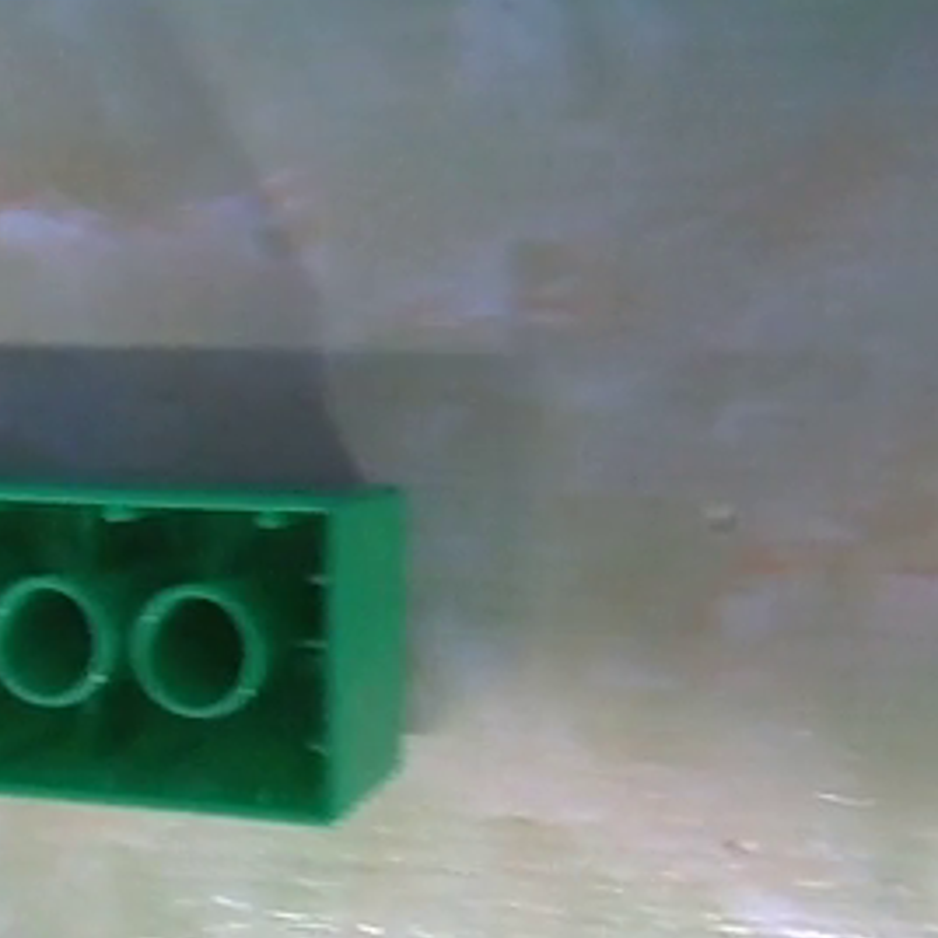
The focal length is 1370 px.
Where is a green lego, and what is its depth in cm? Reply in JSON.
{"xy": [183, 649], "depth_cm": 13.7}
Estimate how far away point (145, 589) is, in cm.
13.9
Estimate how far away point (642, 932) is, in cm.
15.0
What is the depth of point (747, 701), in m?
0.146
